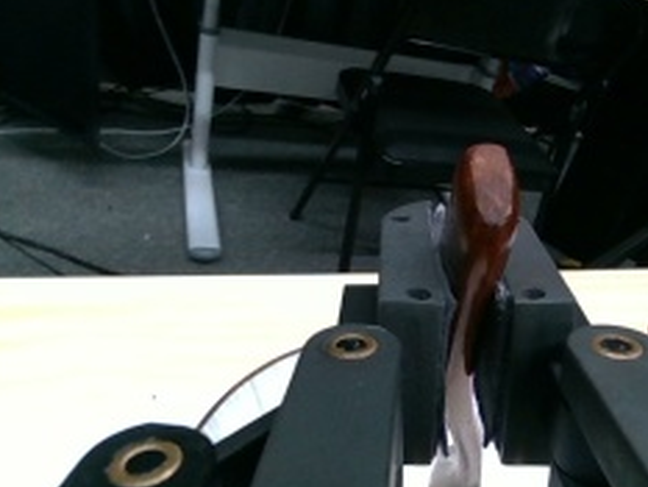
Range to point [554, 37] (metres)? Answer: 0.935 metres
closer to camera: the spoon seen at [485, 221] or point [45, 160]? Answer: the spoon seen at [485, 221]
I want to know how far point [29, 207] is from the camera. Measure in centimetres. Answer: 147.6 centimetres
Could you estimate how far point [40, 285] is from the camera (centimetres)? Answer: 33.7 centimetres
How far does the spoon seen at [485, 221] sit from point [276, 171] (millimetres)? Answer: 1720 millimetres
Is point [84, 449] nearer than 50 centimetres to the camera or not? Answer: yes
